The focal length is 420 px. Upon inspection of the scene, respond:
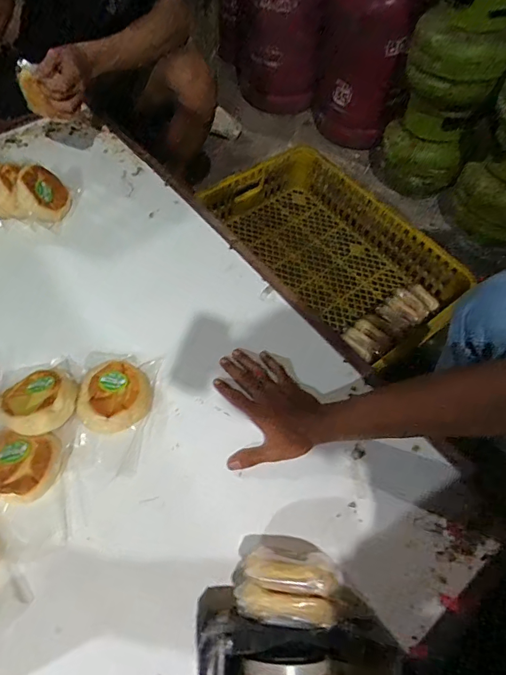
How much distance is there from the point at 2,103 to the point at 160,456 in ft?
3.123

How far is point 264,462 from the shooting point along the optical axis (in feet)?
1.886

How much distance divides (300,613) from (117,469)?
0.282m

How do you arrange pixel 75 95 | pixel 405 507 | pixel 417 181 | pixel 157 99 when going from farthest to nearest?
1. pixel 417 181
2. pixel 157 99
3. pixel 75 95
4. pixel 405 507

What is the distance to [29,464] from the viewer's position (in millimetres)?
538

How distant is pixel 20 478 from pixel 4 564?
97mm

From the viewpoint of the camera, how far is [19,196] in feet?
2.420

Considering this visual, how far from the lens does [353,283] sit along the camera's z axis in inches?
43.21

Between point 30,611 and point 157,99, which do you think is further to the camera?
point 157,99

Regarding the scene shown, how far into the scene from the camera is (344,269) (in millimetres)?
1114

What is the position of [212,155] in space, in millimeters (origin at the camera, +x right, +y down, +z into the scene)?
(-141, -629, 1460)

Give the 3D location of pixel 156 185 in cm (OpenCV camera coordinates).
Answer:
(-19.3, -30.3, 84.2)

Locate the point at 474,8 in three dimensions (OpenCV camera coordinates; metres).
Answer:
(0.499, -0.739, 0.952)

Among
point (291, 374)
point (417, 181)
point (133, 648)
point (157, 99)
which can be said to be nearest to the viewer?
point (133, 648)

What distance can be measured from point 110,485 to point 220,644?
23.6cm

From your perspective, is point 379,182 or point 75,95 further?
point 379,182

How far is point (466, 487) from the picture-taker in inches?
22.78

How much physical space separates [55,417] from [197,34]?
1183mm

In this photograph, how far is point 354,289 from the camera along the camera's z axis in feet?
3.580

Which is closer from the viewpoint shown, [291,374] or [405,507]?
[405,507]

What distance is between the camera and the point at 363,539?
54.5cm

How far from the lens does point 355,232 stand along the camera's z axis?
1.163 m

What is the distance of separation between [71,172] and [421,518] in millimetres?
858
